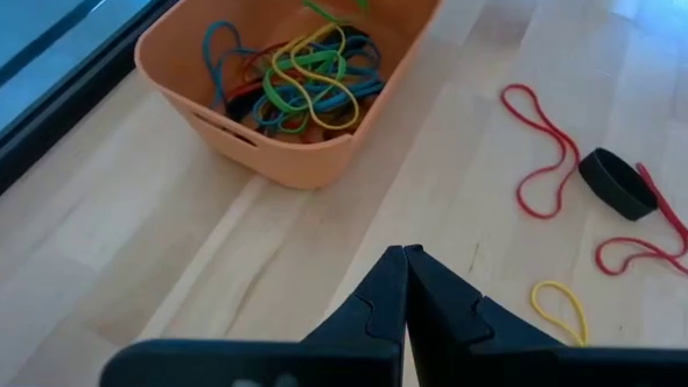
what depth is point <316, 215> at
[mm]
267mm.
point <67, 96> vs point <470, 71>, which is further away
Point <470, 71>.
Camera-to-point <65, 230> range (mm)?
258mm.
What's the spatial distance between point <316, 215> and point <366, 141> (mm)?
73mm.
